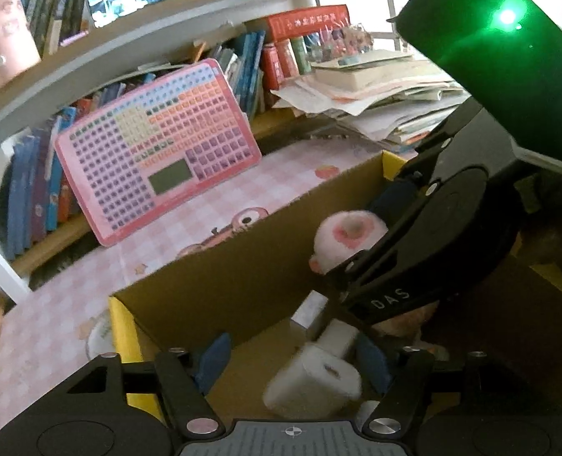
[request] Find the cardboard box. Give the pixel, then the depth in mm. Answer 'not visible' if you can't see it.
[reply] (121, 330), 161 millimetres
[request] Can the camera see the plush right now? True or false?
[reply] True.
